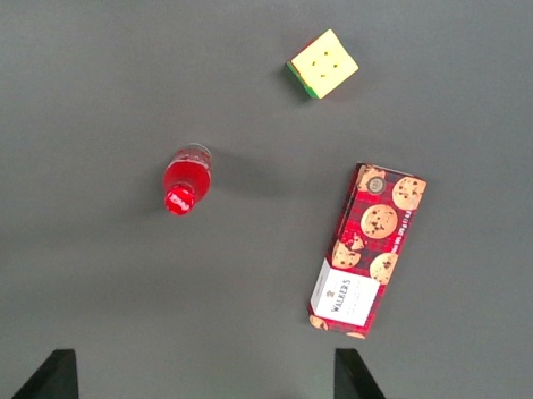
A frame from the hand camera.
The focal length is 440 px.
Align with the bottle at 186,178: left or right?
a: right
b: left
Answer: b: left
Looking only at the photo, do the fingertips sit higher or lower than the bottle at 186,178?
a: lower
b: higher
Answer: a: lower
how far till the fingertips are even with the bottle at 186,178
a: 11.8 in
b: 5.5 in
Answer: a: 11.8 in
